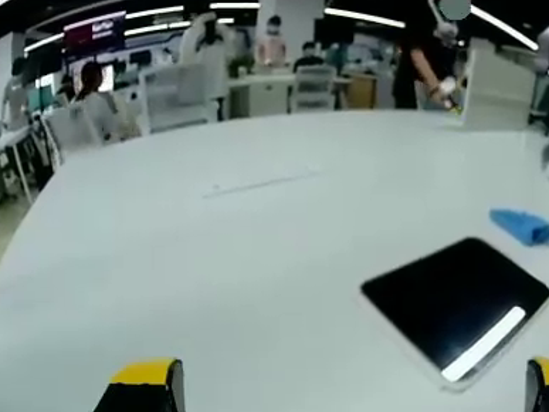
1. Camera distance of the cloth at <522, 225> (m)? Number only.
0.38
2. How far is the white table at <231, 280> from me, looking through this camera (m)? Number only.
0.35
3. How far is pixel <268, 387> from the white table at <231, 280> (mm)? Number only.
149
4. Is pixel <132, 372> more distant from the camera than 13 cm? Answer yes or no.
No
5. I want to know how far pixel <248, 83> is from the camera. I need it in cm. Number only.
293
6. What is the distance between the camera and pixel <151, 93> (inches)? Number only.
68
